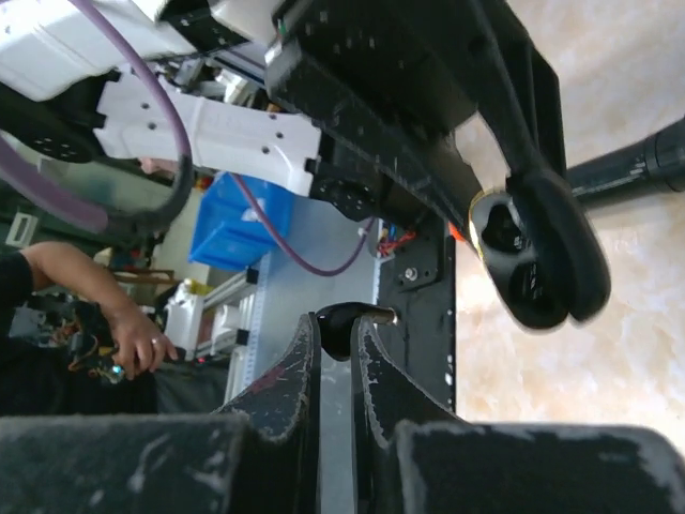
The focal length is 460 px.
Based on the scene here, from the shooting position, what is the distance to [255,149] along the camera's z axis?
16.71 inches

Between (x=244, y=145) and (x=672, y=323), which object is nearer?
(x=672, y=323)

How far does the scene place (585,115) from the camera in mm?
376

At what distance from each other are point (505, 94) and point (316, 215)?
2.052 feet

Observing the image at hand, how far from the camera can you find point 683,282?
282 mm

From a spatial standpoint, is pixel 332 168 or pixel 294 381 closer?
pixel 294 381

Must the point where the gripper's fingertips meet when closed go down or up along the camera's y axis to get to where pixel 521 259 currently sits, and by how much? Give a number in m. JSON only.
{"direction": "up", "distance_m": 0.021}

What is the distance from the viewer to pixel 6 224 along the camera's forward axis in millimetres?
4891

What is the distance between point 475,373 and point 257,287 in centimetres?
57.1

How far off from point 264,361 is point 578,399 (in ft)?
1.82

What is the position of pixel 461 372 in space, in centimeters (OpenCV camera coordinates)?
(10.8, 10.4, 41.6)

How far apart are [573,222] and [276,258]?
2.454 feet

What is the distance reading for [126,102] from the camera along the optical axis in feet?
1.33

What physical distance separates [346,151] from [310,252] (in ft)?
1.05

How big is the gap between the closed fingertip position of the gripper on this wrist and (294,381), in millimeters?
59

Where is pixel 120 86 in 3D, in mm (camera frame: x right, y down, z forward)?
(-193, -148, 406)

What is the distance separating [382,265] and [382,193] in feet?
0.38

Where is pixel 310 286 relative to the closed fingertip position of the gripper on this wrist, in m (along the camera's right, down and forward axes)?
(-0.048, 0.024, 0.562)

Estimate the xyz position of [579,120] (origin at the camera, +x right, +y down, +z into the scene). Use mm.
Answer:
(198, -114, 380)

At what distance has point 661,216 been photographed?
0.30m

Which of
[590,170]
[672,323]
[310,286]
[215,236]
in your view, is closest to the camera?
[672,323]

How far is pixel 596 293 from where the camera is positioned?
133mm

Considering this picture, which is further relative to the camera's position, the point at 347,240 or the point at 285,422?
the point at 347,240

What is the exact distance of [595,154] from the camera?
1.179 feet

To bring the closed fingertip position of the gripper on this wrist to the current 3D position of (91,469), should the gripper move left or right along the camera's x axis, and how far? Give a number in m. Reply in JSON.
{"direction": "left", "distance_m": 0.017}

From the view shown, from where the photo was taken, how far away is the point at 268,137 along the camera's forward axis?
0.43 m

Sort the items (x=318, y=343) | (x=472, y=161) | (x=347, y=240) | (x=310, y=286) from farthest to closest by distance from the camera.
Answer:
(x=310, y=286), (x=347, y=240), (x=472, y=161), (x=318, y=343)
